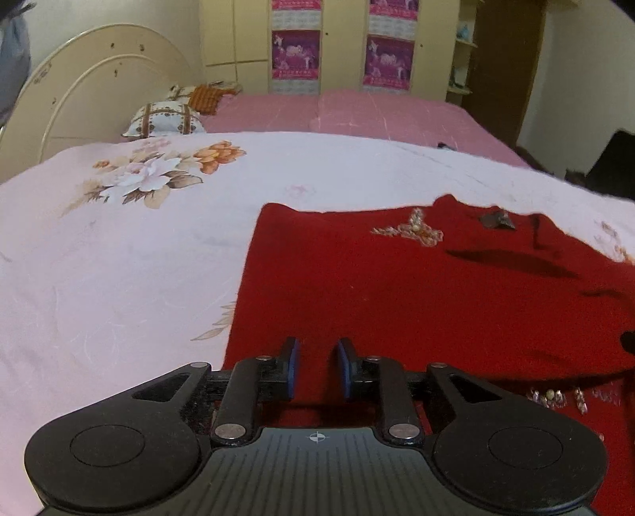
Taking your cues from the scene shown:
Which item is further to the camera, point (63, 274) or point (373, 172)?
point (373, 172)

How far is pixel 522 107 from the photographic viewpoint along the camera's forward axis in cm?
228.1

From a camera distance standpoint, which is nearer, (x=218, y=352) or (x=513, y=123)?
(x=218, y=352)

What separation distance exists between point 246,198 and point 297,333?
0.17 meters

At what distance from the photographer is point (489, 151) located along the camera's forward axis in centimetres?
104.0

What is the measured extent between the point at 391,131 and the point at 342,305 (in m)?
1.11

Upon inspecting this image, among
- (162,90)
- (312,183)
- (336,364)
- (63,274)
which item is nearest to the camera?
(336,364)

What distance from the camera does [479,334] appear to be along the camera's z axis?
0.511 ft

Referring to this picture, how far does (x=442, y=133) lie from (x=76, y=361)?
4.530ft

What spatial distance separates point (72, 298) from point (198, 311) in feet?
0.40

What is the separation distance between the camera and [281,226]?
0.700 ft

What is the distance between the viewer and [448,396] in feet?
0.24

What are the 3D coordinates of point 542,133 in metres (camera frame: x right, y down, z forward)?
(2.452, -1.535, 2.244)

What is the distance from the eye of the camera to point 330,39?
5.852 feet

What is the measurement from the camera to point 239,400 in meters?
0.07

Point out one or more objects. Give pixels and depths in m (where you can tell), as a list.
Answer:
- pale pink floral bedspread [119,258]: 0.215 m
- pink cover [349,115]: 1.200 m
- cream headboard [87,91]

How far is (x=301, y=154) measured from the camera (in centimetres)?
34.5

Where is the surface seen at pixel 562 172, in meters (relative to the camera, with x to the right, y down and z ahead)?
(2.440, -1.018, 2.059)
